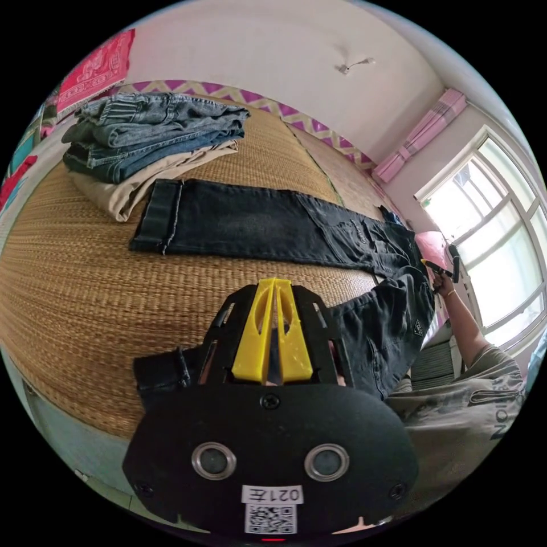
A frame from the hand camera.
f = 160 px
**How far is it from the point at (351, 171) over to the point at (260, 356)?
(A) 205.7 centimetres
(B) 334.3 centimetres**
A

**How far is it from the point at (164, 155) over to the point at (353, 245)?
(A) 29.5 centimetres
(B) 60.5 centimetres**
B

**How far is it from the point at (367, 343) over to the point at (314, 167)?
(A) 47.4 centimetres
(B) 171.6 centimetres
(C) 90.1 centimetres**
C

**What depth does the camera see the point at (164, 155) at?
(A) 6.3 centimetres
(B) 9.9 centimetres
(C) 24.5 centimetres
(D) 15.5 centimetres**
C

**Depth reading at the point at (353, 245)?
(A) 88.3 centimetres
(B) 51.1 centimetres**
B

